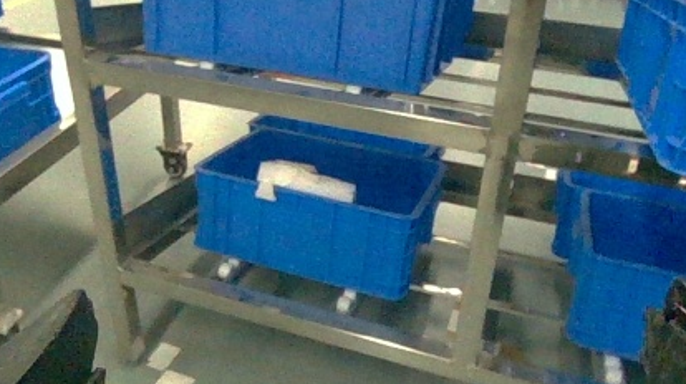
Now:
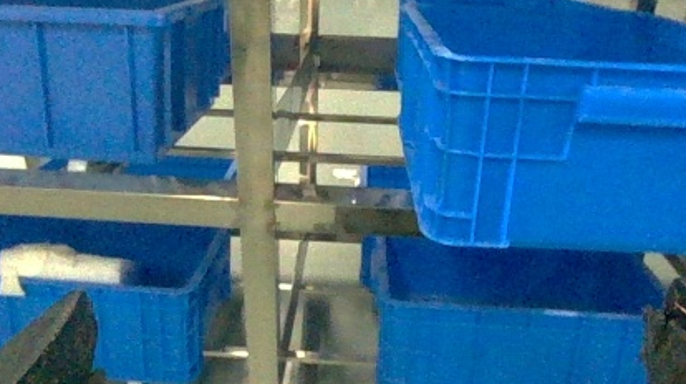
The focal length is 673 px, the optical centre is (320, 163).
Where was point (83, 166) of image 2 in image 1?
[358, 90]
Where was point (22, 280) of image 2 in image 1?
[275, 188]
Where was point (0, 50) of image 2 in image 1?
out of view
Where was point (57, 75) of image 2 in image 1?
[352, 13]
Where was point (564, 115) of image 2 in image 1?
out of view
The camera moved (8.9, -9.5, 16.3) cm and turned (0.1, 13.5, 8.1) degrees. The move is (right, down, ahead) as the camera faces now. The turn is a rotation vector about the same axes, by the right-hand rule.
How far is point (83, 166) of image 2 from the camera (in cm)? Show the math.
Same point in image 1: (358, 90)
Lens distortion: small
Without the rotation = (358, 90) rotated by (-0.1, -13.5, -8.1) degrees = (188, 97)
Shift in x = 188 - 83 = 105 px
Pixels from centre = 188 - 320 = -132 px
Depth = (focal length * move right - pixels from centre * move ahead) / shift = (673 * 8.9 - (-132) * 16.3) / 105 = (5989.7 - (-2151.6)) / 105 = 8141.3 / 105 = 77.5 cm
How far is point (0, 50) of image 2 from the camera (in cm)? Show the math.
Same point in image 1: out of view, so can't triangulate
Depth by eye ≈ 72.5 cm
